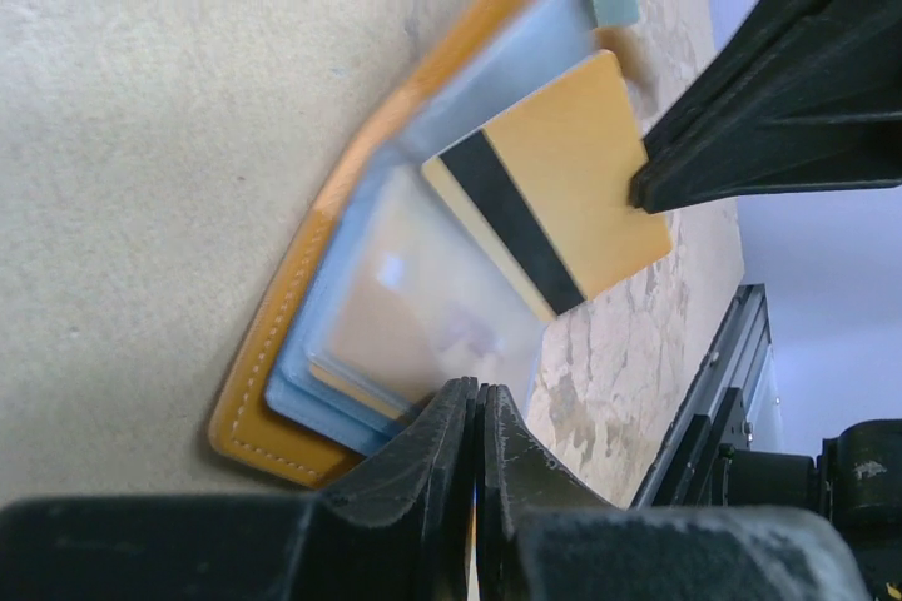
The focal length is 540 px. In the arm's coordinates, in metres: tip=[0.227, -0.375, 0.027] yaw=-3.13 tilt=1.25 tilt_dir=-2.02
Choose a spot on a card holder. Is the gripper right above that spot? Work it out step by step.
Card holder: pixel (261, 373)
Going straight down, the gripper lands at: (423, 392)
Offset right in the image ≈ -0.057 m
Offset up in the image ≈ 0.003 m
Image right, in the arm's axes = (cos(yaw), sin(yaw)) = (cos(-3.13), sin(-3.13)) = (-1.000, -0.012)
Image up, in the arm's axes = (-sin(yaw), cos(yaw)) = (0.012, -1.000)
Move = offset right × image right + offset up × image up = -0.057 × (-1.000, -0.012) + 0.003 × (0.012, -1.000) = (0.057, -0.002) m
Goal = tip + move = (0.227, -0.375) + (0.057, -0.002) = (0.284, -0.377) m
Distance to move = √(0.057² + (-0.002)²) = 0.057 m
Lined up (within 0.02 m)? 0.057 ≥ 0.02, so no
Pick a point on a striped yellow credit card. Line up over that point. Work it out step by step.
Striped yellow credit card: pixel (555, 188)
Going straight down, the gripper lands at: (423, 392)
Offset right in the image ≈ 0.007 m
Offset up in the image ≈ 0.056 m
Image right, in the arm's axes = (cos(yaw), sin(yaw)) = (cos(-3.13), sin(-3.13)) = (-1.000, -0.012)
Image up, in the arm's axes = (-sin(yaw), cos(yaw)) = (0.012, -1.000)
Move = offset right × image right + offset up × image up = 0.007 × (-1.000, -0.012) + 0.056 × (0.012, -1.000) = (-0.006, -0.056) m
Goal = tip + move = (0.227, -0.375) + (-0.006, -0.056) = (0.221, -0.431) m
Distance to move = √((-0.006)² + (-0.056)²) = 0.056 m
Lined up to begin with (within 0.02 m)? 0.056 ≥ 0.02, so no
